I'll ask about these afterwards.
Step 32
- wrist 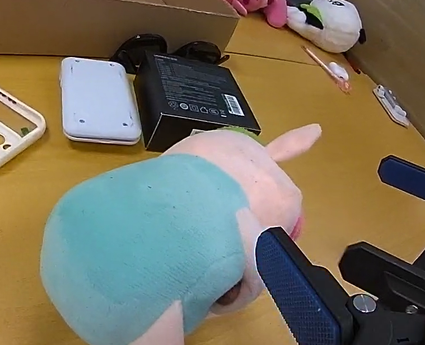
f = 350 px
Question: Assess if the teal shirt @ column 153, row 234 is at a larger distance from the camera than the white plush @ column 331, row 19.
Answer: No

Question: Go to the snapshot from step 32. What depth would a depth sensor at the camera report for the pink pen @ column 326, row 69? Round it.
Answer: It's about 64 centimeters away.

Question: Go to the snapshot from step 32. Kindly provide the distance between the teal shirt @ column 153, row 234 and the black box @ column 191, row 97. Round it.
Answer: roughly 19 centimeters

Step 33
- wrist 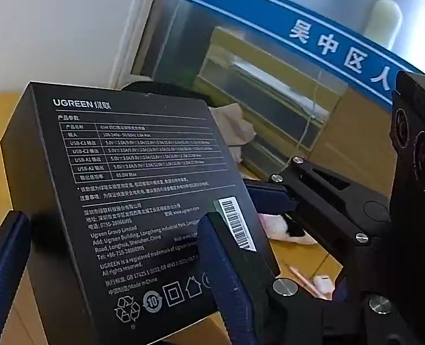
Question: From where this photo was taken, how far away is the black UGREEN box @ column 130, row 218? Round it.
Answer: 11 centimeters, roughly.

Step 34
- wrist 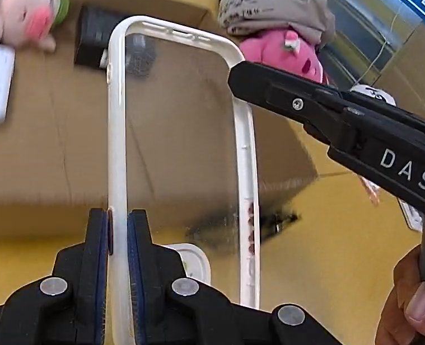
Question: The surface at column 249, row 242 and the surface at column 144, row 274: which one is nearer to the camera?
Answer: The closer one is the surface at column 144, row 274.

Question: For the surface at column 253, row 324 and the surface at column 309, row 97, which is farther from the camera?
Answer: It would be the surface at column 309, row 97.

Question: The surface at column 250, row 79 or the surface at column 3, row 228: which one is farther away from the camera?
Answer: My answer is the surface at column 3, row 228.

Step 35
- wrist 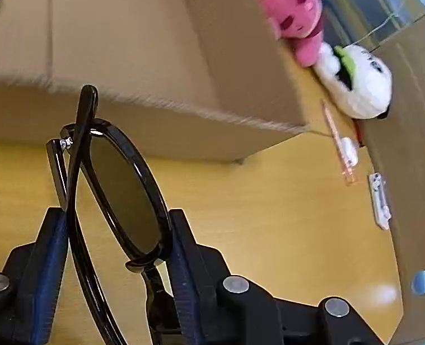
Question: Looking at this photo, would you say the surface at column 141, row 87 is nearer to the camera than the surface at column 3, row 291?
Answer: No

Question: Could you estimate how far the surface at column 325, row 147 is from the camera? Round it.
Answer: I'd estimate 51 centimeters.

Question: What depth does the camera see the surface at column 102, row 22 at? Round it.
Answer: 24 centimeters from the camera.

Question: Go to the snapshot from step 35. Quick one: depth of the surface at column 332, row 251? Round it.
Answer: 42 centimeters from the camera.

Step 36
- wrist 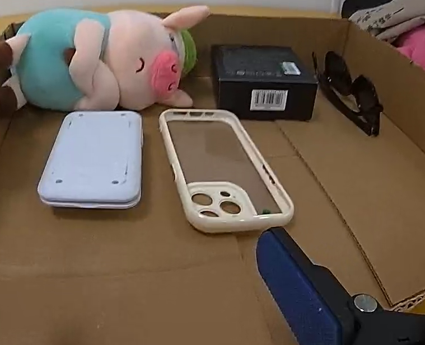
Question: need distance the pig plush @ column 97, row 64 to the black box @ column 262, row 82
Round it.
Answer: 15 centimeters or so.

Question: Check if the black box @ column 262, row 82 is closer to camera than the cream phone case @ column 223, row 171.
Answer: No

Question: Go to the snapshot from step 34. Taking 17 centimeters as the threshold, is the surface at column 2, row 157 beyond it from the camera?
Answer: Yes

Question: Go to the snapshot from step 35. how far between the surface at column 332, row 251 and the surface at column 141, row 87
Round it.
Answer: Best guess: 32 centimeters.

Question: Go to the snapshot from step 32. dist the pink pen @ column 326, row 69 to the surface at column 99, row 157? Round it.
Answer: I'd say 53 centimeters.

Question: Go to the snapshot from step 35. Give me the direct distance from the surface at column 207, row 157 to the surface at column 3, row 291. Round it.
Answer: Roughly 21 centimeters in a straight line.

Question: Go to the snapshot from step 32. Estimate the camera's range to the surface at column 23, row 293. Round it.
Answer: Somewhere near 16 centimeters.

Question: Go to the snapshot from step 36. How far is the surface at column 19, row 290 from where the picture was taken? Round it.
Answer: Around 16 centimeters.

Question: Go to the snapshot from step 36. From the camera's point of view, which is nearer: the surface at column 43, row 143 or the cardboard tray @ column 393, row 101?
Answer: The surface at column 43, row 143.

